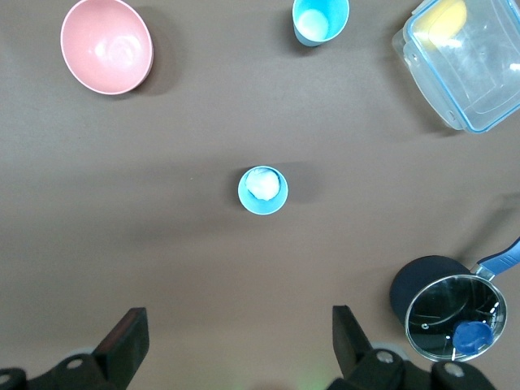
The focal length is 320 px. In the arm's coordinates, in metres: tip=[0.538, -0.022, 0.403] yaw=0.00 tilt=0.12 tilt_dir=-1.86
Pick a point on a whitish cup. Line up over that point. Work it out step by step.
Whitish cup: at (262, 189)
Going straight down, the gripper lands at: (261, 179)
Gap right in the picture ≈ 0.002 m
Gap up in the picture ≈ -0.018 m
Picture right, in the arm's axes = (cos(yaw), sin(yaw)) = (cos(0.00), sin(0.00)) = (1.000, 0.000)
Picture up, in the arm's axes = (-sin(yaw), cos(yaw)) = (0.000, 1.000)
Move = gap right × picture right + gap up × picture up = 0.002 × (1.000, 0.000) + (-0.018) × (0.000, 1.000) = (0.002, -0.018) m
Goal = tip + move = (0.538, -0.022) + (0.002, -0.018) = (0.540, -0.040) m
Length of the move = √(0.002² + (-0.018)²) = 0.018 m
Lined up to begin with (within 0.02 m)? 0.018 < 0.02, so yes
